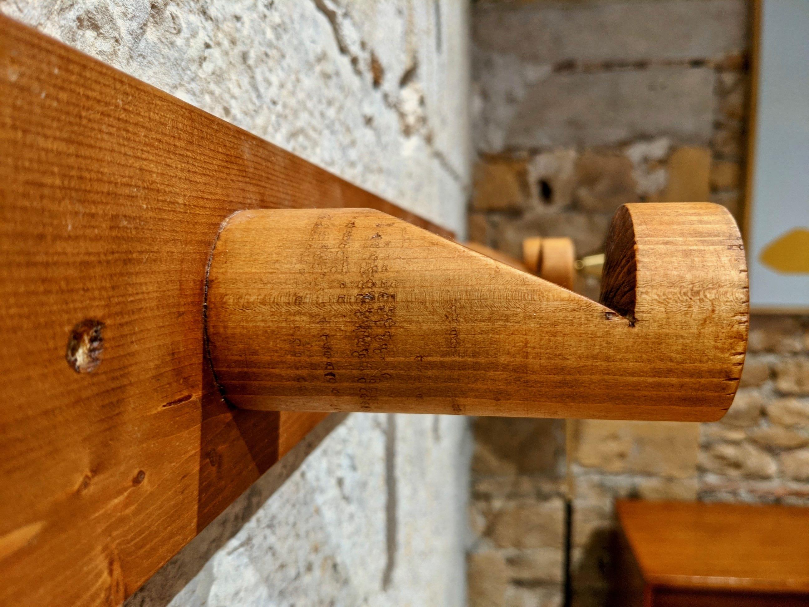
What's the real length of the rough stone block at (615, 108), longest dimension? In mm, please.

460

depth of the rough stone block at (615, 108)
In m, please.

1.694

